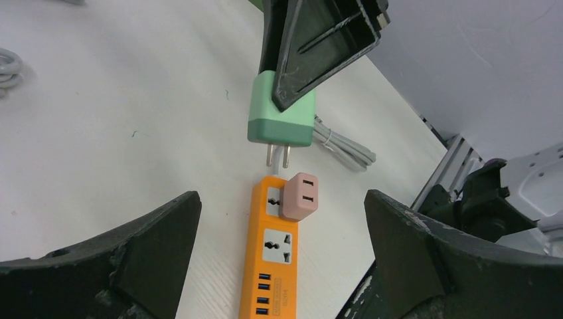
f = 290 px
Applying a synthetic depth-of-field filter focused right near the lens, which would lose less detail, the green plug at [278, 127] or the orange socket strip? The green plug
If the green plug at [278, 127] were moved to exactly where the orange socket strip is, would it look bigger in the photo? No
